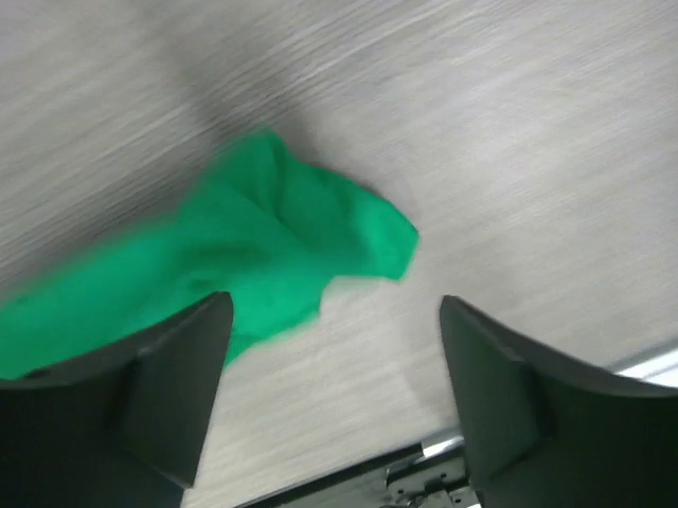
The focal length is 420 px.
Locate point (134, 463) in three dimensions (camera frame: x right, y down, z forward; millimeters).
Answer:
(-40, 41, 80)

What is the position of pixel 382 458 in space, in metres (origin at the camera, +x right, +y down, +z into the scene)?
(0.036, 0.176, 0.354)

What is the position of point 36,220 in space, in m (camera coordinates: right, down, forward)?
(-0.185, -0.020, 0.249)

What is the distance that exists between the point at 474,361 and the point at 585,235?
21.7 centimetres

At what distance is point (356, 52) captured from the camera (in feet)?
0.733

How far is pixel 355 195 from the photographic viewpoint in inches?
9.38

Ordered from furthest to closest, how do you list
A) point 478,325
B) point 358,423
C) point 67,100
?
point 358,423
point 67,100
point 478,325

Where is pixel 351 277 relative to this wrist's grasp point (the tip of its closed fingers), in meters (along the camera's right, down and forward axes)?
(0.010, -0.002, 0.127)

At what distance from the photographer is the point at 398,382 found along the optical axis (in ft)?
1.049

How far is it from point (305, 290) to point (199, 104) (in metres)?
0.127

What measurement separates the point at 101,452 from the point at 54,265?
0.241 meters

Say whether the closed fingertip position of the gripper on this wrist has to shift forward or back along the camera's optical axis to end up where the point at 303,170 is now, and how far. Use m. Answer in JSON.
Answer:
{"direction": "forward", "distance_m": 0.094}

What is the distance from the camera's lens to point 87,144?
0.234 m

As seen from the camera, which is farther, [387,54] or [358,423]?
[358,423]

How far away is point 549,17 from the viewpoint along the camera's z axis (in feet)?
0.729

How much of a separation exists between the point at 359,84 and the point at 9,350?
0.268 meters

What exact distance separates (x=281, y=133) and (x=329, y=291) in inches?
4.24

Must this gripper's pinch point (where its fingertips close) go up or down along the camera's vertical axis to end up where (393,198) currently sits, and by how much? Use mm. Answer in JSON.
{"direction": "up", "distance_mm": 52}

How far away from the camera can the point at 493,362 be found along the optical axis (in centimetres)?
9.6

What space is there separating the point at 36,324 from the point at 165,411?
22.0 cm

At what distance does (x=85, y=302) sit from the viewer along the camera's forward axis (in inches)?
10.10

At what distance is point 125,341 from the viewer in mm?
96

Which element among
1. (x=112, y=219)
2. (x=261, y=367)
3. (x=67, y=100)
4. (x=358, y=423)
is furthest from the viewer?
(x=358, y=423)

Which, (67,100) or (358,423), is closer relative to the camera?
(67,100)

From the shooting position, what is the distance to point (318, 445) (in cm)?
34.2

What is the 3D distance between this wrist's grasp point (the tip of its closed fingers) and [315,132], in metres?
0.126

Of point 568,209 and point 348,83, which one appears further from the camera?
point 568,209
